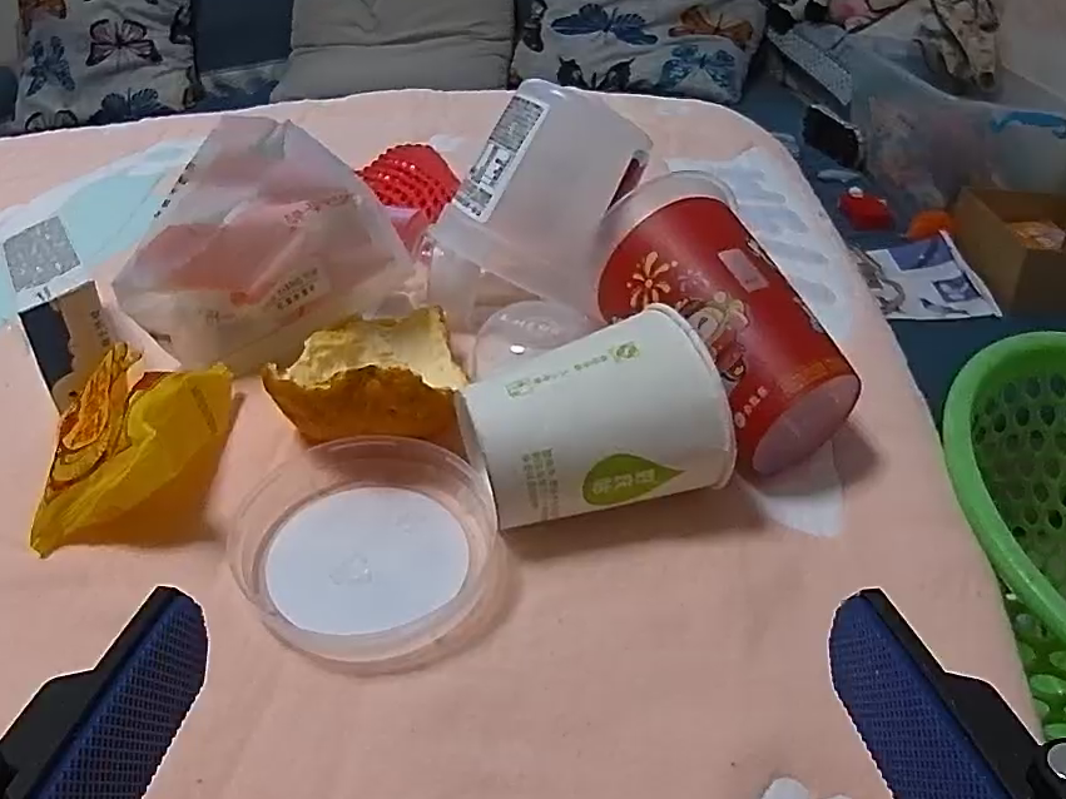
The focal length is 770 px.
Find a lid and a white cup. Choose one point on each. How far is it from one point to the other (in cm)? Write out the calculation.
Lid: pixel (368, 550), depth ≈ 27.1 cm
White cup: pixel (611, 420), depth ≈ 25.4 cm
Gap across the image ≈ 9.8 cm
Depth gap = 27.1 − 25.4 = 1.7 cm
Distance = √(gap across the image² + depth gap²) = √(9.8² + 1.7²) = 9.9 cm
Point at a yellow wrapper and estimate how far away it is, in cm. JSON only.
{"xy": [152, 431], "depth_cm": 25.7}
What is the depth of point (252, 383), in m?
0.35
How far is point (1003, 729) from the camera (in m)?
0.07
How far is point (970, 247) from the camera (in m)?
1.02
